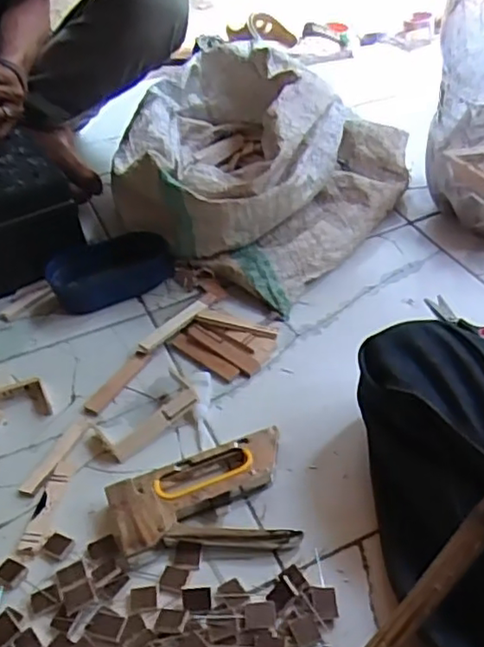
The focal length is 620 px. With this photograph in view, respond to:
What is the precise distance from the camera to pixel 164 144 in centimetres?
91.3

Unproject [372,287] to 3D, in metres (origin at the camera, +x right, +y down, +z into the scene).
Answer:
(0.169, -0.046, 0.802)

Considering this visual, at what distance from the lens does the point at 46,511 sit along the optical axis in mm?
581

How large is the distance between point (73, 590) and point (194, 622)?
10.9 centimetres

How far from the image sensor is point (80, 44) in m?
0.927

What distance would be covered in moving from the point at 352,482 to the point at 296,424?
0.301 feet

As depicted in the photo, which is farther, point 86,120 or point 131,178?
point 86,120

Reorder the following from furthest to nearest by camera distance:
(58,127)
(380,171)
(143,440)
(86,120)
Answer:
(86,120), (58,127), (380,171), (143,440)

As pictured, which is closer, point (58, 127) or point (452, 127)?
point (452, 127)

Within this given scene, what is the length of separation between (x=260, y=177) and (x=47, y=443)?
1.275 ft

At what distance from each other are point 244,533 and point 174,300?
36.7cm

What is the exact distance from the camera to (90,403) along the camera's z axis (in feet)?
2.244

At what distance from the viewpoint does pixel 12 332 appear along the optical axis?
0.789 m

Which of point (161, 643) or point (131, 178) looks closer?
point (161, 643)

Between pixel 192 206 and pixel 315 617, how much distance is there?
0.480 m

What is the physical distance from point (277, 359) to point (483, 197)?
0.346 metres

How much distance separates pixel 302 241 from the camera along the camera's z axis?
828mm

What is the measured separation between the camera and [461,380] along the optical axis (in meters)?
0.486

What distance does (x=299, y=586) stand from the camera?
1.632 ft

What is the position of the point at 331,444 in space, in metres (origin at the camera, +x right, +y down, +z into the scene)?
(0.091, 0.122, 0.621)

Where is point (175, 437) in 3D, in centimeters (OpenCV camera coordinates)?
(-6.9, 11.9, 64.9)

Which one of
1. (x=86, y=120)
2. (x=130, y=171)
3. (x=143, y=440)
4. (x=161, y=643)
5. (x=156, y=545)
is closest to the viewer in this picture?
(x=161, y=643)

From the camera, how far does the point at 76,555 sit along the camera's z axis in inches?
21.59
